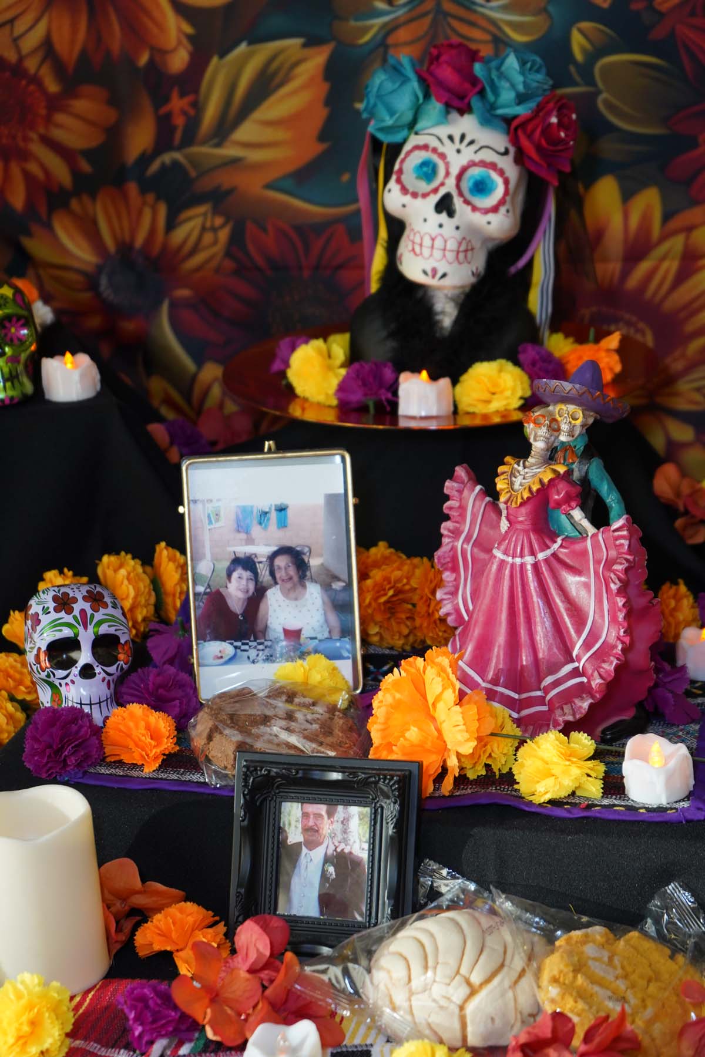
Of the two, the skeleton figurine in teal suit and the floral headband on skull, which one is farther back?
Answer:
floral headband on skull
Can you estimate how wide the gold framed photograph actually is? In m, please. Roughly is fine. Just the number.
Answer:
0.1
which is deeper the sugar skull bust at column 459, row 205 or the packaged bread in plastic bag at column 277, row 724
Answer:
sugar skull bust
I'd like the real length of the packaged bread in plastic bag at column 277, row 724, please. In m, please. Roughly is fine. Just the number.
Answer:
0.1
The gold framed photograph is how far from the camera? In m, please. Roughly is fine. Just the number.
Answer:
1.2
